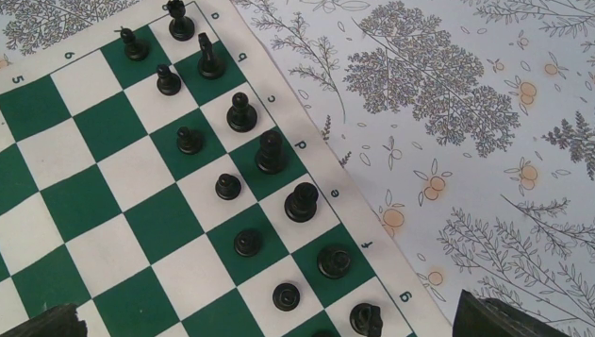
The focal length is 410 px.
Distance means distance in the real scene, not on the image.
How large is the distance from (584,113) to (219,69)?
24.7 cm

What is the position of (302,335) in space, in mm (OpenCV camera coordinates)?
(2, 95, 228)

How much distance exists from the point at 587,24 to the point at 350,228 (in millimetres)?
233

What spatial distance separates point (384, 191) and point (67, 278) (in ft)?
0.650

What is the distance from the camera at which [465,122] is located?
0.906 ft

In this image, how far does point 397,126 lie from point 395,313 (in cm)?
11.8

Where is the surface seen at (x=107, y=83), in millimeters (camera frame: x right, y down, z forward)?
(-127, -57, 264)

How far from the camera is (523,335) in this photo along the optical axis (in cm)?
7.6

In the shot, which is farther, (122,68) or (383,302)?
(122,68)

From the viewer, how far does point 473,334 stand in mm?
95

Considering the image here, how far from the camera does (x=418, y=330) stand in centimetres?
23.4

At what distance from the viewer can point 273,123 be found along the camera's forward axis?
26.4 centimetres

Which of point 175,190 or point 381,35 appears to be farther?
point 381,35

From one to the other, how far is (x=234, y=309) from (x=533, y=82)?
0.818 ft

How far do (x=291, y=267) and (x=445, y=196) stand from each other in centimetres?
10.7

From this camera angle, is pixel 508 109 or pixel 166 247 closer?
pixel 166 247

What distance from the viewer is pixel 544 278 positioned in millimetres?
250

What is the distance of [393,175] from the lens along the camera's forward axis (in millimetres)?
261

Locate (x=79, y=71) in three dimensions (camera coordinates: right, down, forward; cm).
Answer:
(-14.7, -6.6, 26.4)

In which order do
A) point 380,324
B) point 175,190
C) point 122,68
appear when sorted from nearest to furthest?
point 380,324, point 175,190, point 122,68

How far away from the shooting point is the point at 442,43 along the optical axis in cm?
29.3

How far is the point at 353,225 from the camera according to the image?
0.249m

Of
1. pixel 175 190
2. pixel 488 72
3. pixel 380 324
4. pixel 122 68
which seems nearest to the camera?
pixel 380 324
